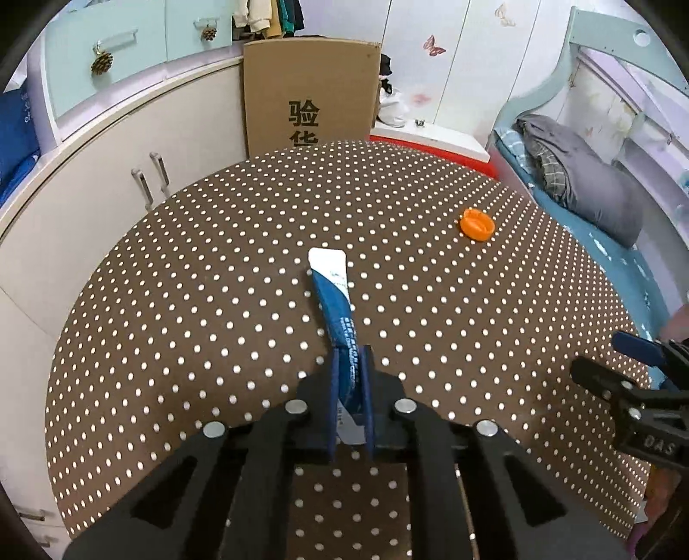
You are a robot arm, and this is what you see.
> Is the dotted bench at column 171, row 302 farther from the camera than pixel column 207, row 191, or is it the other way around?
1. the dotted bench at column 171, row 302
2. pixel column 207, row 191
2.
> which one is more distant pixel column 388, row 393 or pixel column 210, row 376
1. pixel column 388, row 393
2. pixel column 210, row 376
2.
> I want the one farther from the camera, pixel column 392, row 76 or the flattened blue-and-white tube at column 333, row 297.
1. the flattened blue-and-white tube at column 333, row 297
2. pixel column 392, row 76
2.
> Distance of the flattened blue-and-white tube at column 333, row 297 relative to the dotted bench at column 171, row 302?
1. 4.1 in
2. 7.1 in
1.
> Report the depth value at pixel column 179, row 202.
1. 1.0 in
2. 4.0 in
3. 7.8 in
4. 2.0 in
3.
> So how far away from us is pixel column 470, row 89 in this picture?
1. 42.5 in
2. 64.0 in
1.
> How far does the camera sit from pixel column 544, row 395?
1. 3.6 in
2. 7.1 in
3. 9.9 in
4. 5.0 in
4.
